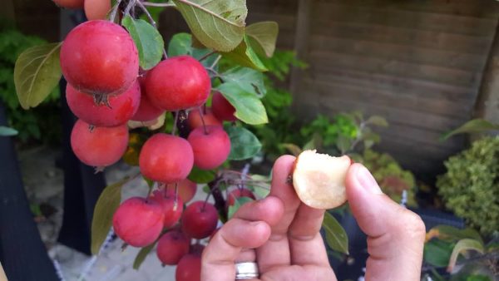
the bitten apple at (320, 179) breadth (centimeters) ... 4
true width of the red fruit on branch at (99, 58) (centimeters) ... 4
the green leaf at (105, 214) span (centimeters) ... 6
